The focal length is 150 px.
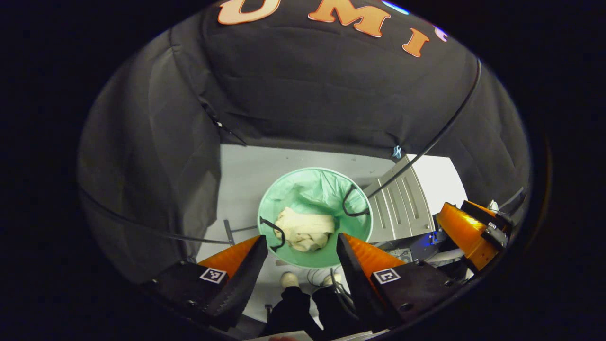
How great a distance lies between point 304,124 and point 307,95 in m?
0.229

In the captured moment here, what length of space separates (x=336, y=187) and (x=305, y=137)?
0.571 m

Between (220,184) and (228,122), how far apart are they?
48.1 cm

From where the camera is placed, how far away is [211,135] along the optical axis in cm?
83.1

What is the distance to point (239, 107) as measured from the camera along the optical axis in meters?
0.763

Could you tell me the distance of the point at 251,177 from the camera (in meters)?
0.990

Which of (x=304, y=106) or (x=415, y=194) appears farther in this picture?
(x=304, y=106)

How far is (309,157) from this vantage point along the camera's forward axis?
1.125 metres

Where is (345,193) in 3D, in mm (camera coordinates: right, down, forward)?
(165, 92, 555)

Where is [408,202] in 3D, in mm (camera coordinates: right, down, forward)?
(464, 150, 528)

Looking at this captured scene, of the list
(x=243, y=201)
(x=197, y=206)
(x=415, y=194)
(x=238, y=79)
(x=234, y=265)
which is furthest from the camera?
(x=243, y=201)

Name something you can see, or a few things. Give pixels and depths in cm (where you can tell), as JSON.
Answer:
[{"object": "clothes", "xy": [305, 229]}, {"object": "green hamper", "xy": [315, 184], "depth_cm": 59.1}]

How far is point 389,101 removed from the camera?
66.9 centimetres

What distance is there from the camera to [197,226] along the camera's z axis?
71.0cm

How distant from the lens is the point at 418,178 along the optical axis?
1.576 feet

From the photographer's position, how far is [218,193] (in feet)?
3.013

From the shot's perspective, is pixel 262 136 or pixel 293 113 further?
pixel 262 136

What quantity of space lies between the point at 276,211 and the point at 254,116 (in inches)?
25.23
